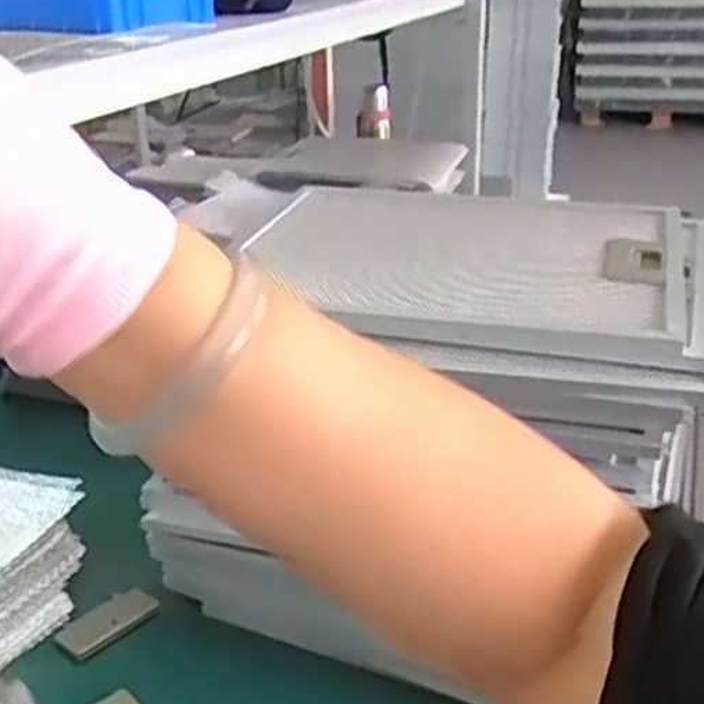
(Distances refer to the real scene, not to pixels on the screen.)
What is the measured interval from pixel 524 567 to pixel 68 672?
54.3 centimetres

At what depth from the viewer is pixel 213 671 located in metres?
0.755

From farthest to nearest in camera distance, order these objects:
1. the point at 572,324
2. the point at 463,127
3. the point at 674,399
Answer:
the point at 463,127 → the point at 572,324 → the point at 674,399

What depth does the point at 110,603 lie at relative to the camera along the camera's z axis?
0.810m

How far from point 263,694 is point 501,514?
48.7 centimetres

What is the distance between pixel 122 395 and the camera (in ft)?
0.898

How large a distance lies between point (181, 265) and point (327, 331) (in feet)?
0.192

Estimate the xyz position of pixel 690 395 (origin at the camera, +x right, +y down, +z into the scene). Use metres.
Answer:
(0.190, 0.024, 0.514)

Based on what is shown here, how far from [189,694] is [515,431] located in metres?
0.503

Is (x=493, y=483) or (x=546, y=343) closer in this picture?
(x=493, y=483)

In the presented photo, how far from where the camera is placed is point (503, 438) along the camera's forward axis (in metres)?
0.331

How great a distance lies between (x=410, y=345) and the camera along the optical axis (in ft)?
1.926

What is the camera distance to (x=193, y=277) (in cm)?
26.8

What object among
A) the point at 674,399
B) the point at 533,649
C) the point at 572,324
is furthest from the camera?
the point at 572,324

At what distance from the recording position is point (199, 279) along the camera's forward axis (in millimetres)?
268

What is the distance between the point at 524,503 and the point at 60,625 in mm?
590

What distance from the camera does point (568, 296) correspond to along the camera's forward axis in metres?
0.648

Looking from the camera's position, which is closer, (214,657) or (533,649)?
(533,649)

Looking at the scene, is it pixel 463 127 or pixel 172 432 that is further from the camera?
pixel 463 127

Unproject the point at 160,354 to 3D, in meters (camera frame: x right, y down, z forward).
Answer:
(-0.056, 0.001, 0.264)

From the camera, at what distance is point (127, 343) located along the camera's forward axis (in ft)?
0.866

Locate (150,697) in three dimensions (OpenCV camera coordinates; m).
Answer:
(-0.159, 0.272, 0.722)

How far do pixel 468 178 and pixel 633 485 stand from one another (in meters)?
1.304
